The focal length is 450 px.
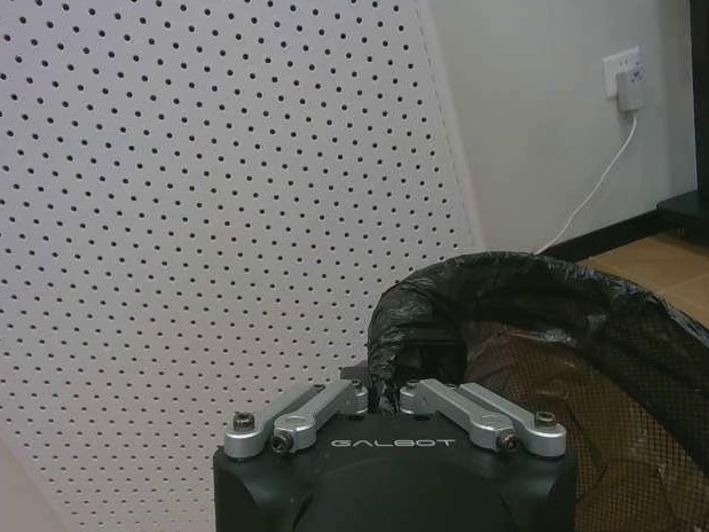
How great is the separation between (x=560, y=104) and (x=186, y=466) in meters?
0.987

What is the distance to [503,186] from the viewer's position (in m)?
1.019

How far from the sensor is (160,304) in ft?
1.402

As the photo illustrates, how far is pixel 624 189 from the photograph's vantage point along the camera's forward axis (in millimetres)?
1062

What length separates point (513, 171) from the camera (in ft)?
3.321

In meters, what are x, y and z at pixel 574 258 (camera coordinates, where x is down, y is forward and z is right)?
(-0.018, 1.089, 0.535)

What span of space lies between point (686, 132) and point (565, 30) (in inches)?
15.55

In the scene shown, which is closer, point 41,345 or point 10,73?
point 10,73

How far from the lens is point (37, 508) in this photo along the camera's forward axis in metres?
0.482

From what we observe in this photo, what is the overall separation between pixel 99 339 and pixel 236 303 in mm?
134

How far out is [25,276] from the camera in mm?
400

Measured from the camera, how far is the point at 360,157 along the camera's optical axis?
1.384 feet

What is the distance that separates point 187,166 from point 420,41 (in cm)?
23.5

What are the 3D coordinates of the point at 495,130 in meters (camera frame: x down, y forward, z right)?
(-0.295, 0.979, 0.307)

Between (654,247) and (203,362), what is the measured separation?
41.48 inches

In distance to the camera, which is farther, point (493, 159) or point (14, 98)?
point (493, 159)

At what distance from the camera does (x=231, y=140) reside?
0.397 m

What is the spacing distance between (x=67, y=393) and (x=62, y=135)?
0.803 feet

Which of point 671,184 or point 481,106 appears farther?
point 671,184

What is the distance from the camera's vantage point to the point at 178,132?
1.272 ft

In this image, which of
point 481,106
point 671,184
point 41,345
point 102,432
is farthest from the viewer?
point 671,184

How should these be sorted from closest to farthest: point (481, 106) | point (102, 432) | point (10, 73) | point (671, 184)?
point (10, 73) < point (102, 432) < point (481, 106) < point (671, 184)

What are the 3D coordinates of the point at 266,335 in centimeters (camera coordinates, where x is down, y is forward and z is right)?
(7.0, 45.4, -8.9)
